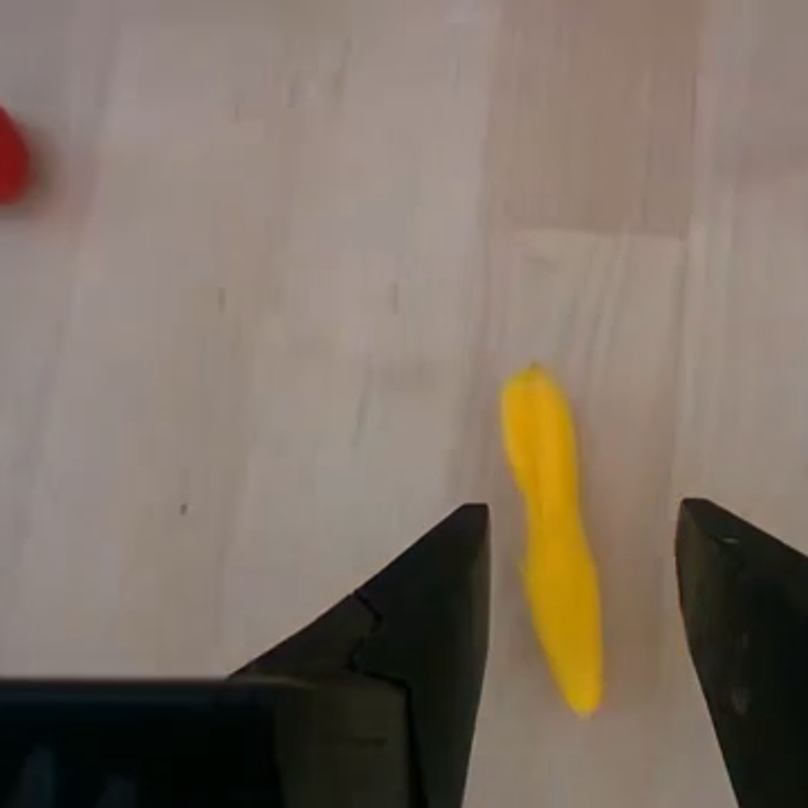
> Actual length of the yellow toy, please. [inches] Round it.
3
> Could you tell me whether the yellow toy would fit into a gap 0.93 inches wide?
Yes.
